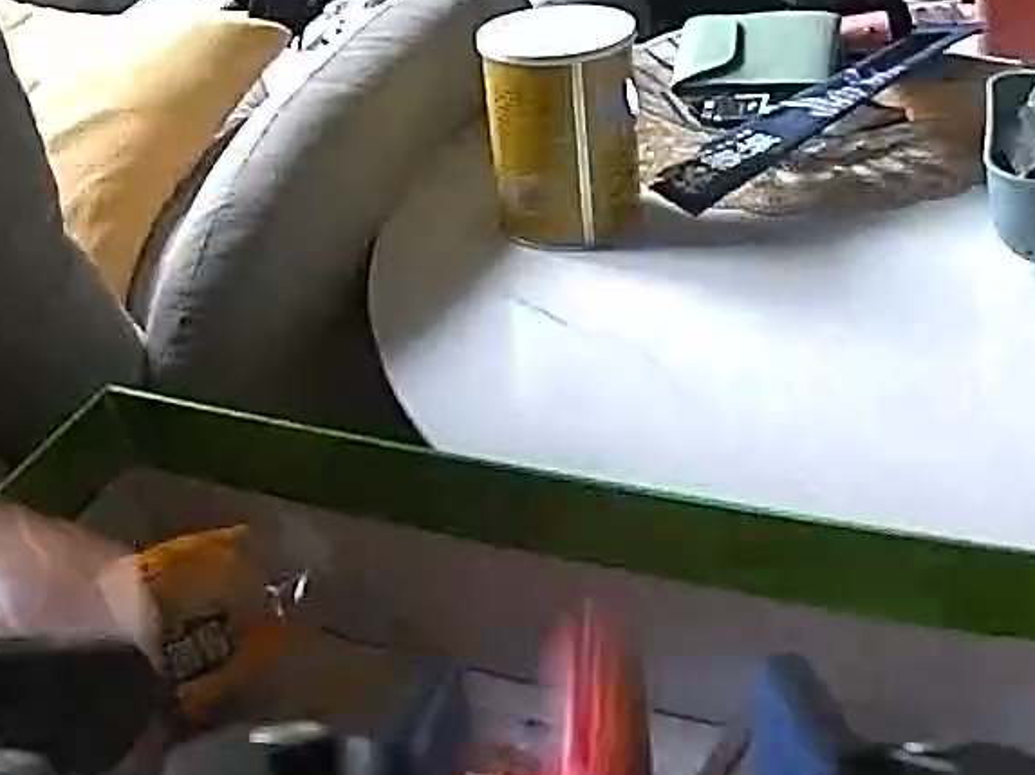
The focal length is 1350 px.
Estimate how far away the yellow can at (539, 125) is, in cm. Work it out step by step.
Physical size: about 7.9 cm
Opposite edges: (488, 125), (633, 125)
Size in pixels = 633 - 488 = 145 px
Depth = focal length * physical size / size in pixels = 1350 * 7.9 / 145 = 73.6 cm
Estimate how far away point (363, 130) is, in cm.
74.6
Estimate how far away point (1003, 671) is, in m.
0.275
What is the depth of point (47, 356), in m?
0.533
